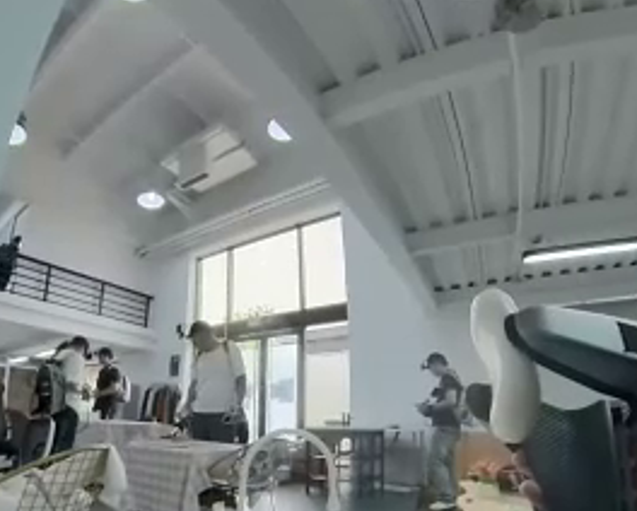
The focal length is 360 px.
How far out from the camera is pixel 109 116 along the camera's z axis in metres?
4.92

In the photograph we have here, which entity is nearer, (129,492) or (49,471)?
(49,471)

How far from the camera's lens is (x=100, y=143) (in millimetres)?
5354

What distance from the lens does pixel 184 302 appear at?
6.31 metres

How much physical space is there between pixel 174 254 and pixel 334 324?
3.46 meters

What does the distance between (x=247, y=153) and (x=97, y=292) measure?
3.52 meters

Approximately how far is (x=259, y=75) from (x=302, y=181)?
4.08 metres

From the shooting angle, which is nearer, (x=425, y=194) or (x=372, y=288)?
(x=425, y=194)

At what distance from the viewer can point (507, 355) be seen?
195 mm

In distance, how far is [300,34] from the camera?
182.3 cm

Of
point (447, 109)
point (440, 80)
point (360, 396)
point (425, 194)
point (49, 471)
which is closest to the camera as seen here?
point (49, 471)

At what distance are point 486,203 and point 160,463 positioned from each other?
318.4cm

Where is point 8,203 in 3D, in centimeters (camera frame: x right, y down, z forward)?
(-470.1, -113.8, 452.8)

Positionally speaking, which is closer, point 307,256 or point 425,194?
point 425,194

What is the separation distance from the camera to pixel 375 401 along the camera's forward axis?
472.2 centimetres

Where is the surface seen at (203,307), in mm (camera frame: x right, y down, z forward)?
(-2040, 897, 6385)

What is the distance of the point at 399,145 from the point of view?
2.63 meters

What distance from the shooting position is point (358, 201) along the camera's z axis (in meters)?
2.71

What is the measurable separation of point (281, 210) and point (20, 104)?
5709 millimetres

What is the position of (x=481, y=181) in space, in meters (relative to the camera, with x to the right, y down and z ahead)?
(1.258, -0.589, 2.981)

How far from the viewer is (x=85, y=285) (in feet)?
18.01

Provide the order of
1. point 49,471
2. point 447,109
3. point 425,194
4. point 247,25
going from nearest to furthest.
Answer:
point 49,471, point 247,25, point 447,109, point 425,194

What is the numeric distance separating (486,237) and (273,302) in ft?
11.52
